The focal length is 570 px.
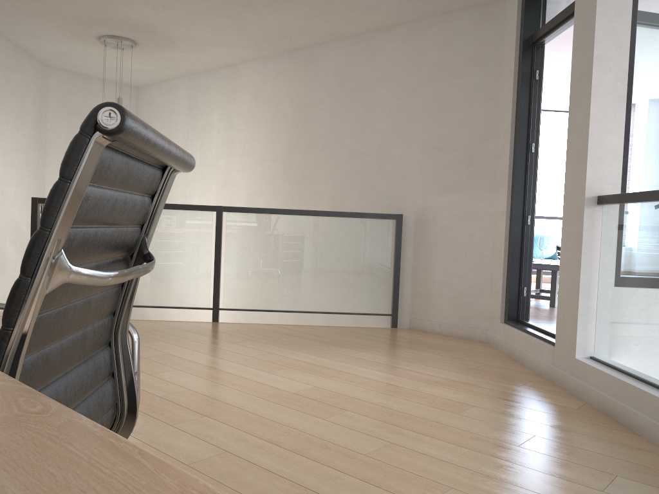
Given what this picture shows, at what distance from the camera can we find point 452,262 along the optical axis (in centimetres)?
476

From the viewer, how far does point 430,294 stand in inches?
193

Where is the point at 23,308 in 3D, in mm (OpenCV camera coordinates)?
(-335, 67, 625)

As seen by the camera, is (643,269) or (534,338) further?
(534,338)

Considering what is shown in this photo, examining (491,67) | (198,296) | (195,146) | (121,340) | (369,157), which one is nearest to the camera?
(121,340)

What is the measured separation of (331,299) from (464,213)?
4.46 feet

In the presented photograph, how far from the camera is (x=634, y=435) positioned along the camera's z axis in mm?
2533

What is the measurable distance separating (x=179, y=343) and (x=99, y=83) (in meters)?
5.00

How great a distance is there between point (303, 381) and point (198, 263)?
6.87 feet

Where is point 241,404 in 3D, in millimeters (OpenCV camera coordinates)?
(-417, 751, 2711)

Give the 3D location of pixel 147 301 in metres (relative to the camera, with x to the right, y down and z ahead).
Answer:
(-1.56, 0.47, 4.89)

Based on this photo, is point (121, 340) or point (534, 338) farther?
point (534, 338)

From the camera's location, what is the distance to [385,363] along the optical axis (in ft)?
12.0

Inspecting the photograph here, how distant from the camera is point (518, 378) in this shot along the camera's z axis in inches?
136

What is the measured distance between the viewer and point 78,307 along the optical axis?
85 centimetres

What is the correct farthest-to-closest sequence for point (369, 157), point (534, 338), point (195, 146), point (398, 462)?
point (195, 146) > point (369, 157) > point (534, 338) > point (398, 462)

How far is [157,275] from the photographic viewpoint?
4.89m

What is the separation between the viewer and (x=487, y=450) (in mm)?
2277

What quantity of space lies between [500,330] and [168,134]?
5.14 m

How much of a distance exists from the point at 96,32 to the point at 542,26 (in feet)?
13.9

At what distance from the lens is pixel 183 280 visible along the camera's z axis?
490 centimetres

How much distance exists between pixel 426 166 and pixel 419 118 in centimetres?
44

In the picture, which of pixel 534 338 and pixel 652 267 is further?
pixel 534 338
